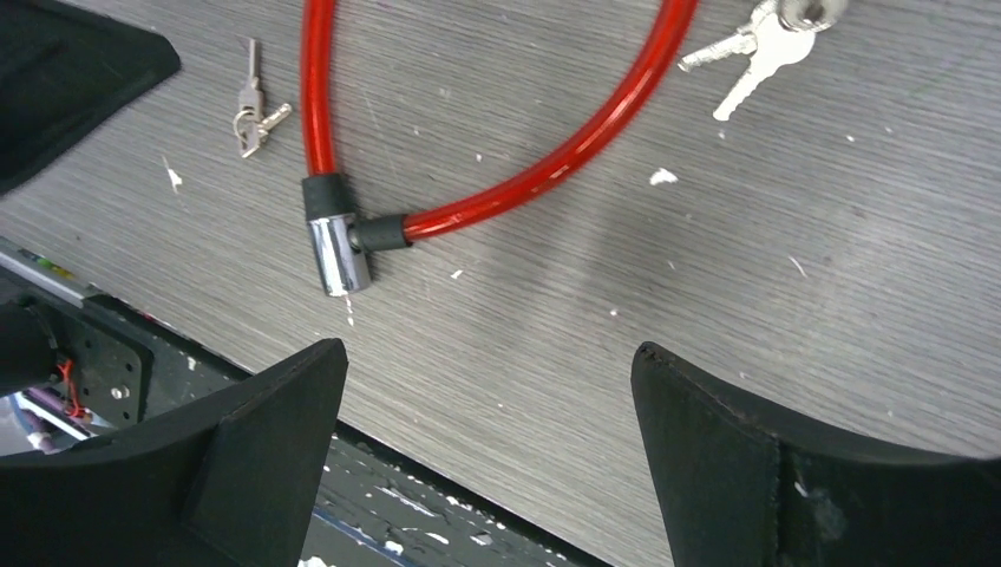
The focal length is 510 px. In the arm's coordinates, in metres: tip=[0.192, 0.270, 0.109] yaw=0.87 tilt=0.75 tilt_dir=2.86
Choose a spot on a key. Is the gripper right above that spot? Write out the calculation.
Key: pixel (783, 44)
Going straight down, the gripper lands at: (561, 289)
Offset right in the image ≈ 0.082 m
Offset up in the image ≈ 0.099 m
Image right, in the arm's axes = (cos(yaw), sin(yaw)) = (cos(0.87), sin(0.87)) = (0.645, 0.764)
Image up, in the arm's axes = (-sin(yaw), cos(yaw)) = (-0.764, 0.645)
Move = offset right × image right + offset up × image up = 0.082 × (0.645, 0.764) + 0.099 × (-0.764, 0.645) = (-0.023, 0.127) m
New position = tip + move = (0.192, 0.270) + (-0.023, 0.127) = (0.169, 0.397) m
Distance to move = √((-0.023)² + 0.127²) = 0.129 m
Lined up (within 0.02 m)? 0.129 ≥ 0.02, so no
